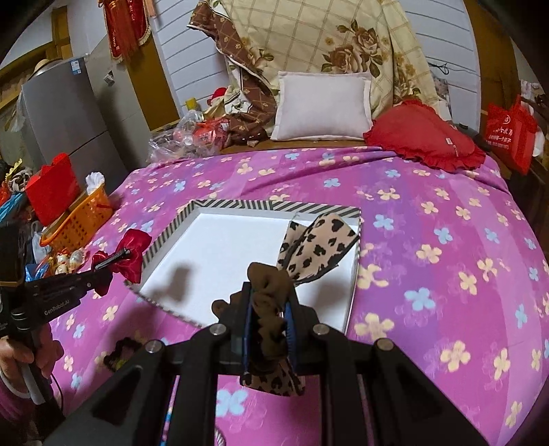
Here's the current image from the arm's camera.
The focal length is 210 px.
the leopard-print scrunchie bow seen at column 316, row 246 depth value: 13.7 centimeters
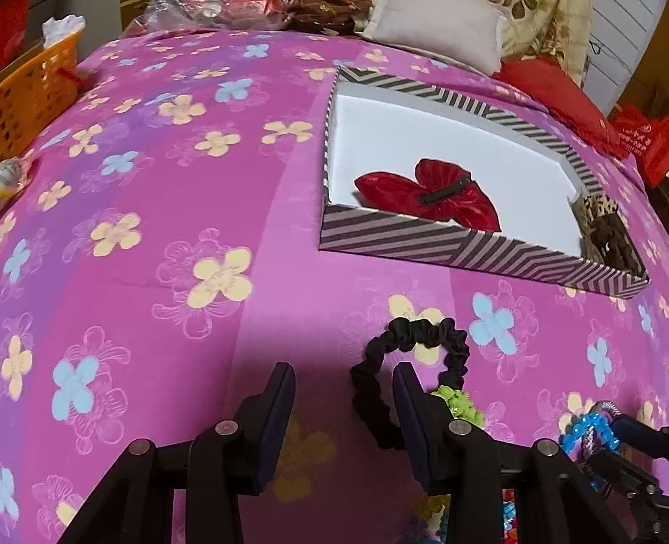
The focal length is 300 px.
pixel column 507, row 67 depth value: 61.1 centimeters
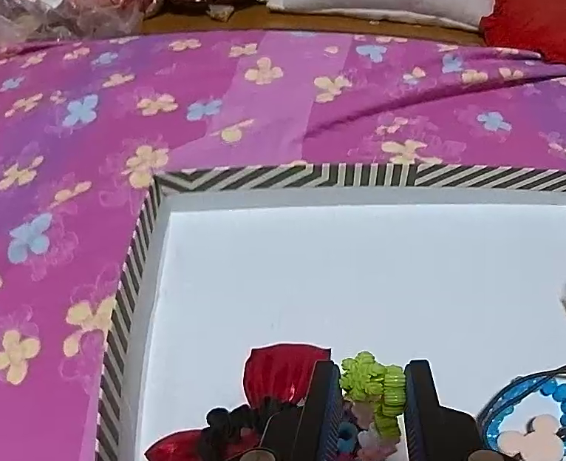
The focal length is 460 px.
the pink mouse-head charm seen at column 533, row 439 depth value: 18.4 centimeters
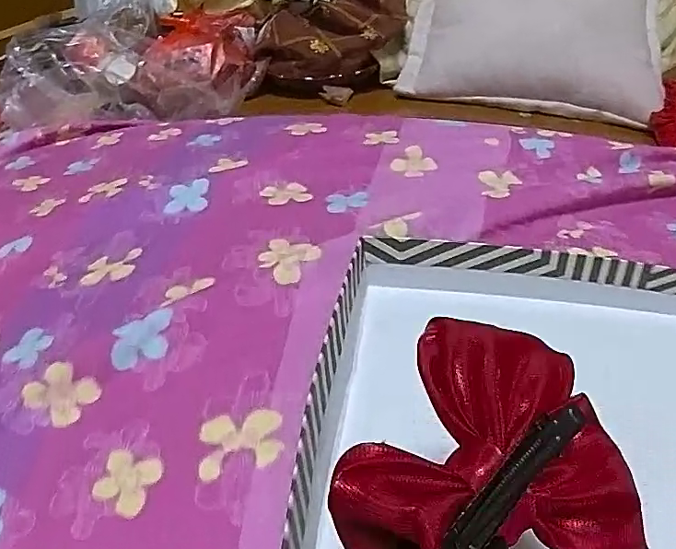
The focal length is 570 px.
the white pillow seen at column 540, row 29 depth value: 76.3 centimeters
